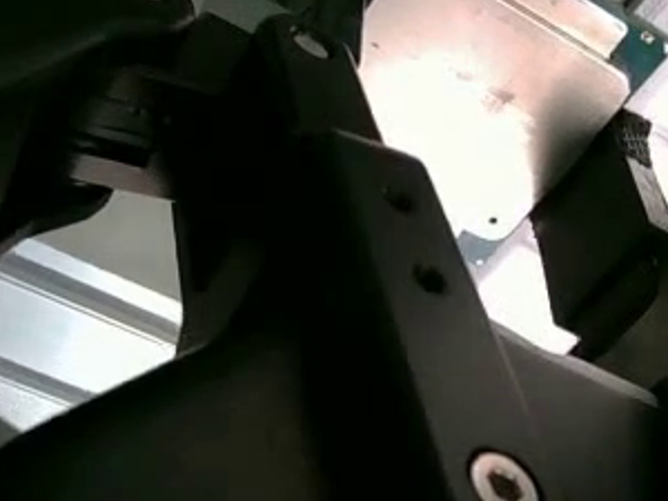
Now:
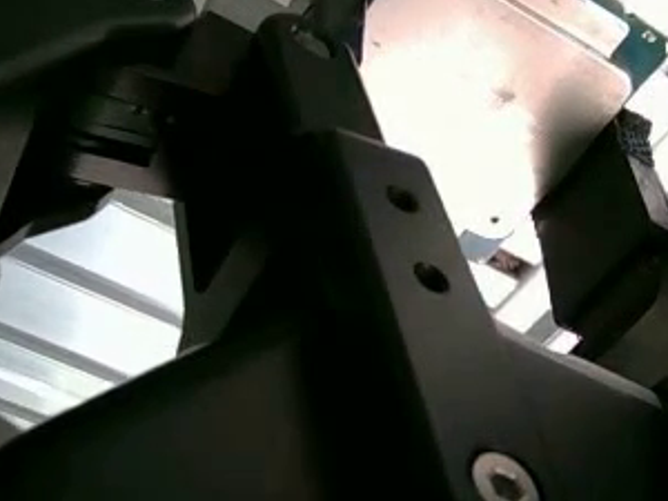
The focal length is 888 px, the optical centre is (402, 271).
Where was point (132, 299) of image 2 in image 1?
hidden
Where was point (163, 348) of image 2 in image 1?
hidden
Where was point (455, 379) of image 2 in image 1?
on the gripper
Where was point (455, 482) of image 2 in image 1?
on the gripper
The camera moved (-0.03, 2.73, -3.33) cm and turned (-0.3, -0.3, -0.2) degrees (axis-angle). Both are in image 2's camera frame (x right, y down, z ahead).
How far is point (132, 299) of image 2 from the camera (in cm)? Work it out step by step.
In image 1: hidden, so can't triangulate
Estimated depth ≈ 29.3 cm
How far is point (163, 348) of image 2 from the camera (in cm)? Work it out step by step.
In image 1: hidden, so can't triangulate
Estimated depth ≈ 30.8 cm
